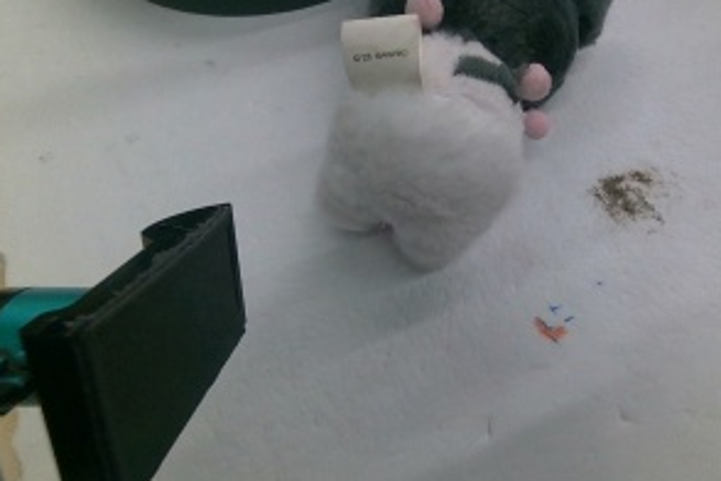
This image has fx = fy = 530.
Against the white label at (383, 38), is the grey plush at (526, 6) positioned right or left in this shot?
right
Does the white label at (383, 38) come in wider than 0.04 meters?
no
quick one: in the image, would the plush toy at (423, 158) go down or up to get to the grey plush at (526, 6)?
up
Using the wrist camera's axes, express the position of the plush toy at (423, 158) relative to the white label at (383, 38) as left/right, up/down and forward/back distances. [metres]
0.009 meters to the right, 0.026 meters down, 0.001 meters back
